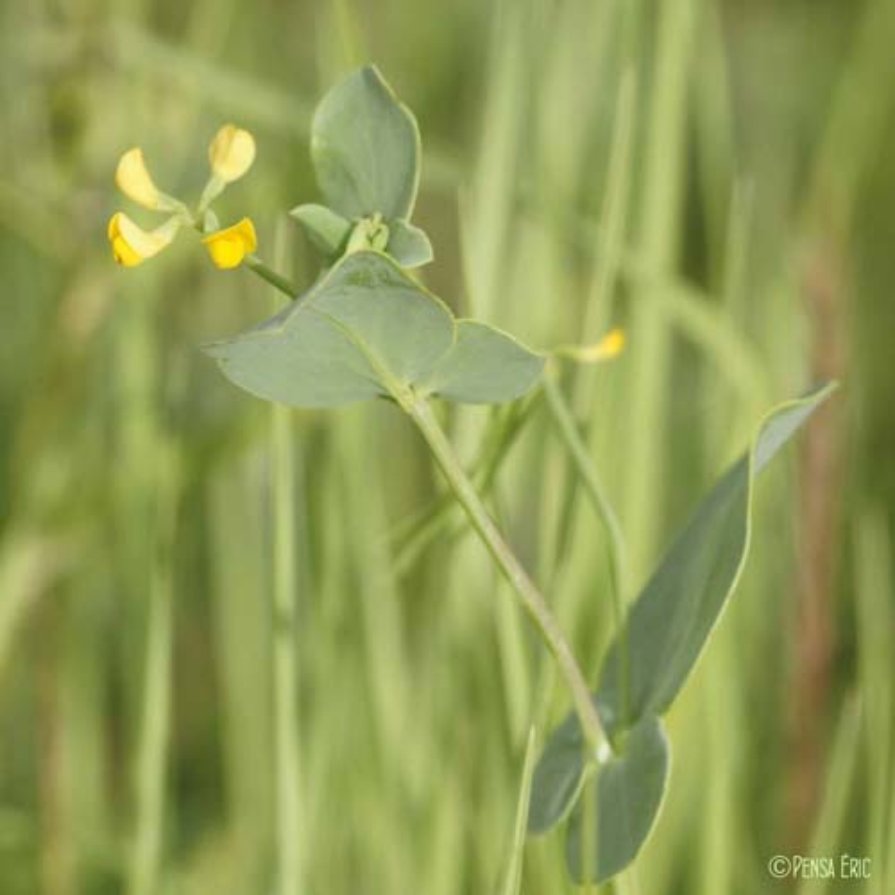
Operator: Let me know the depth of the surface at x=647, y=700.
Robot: 23.7 cm.
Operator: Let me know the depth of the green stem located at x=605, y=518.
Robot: 23.6 cm.
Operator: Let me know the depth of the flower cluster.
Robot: 21.2 cm.
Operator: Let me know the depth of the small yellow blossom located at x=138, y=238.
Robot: 20.8 cm.
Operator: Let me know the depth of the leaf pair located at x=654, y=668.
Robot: 23.9 cm.
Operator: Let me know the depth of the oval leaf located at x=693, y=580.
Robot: 23.4 cm.
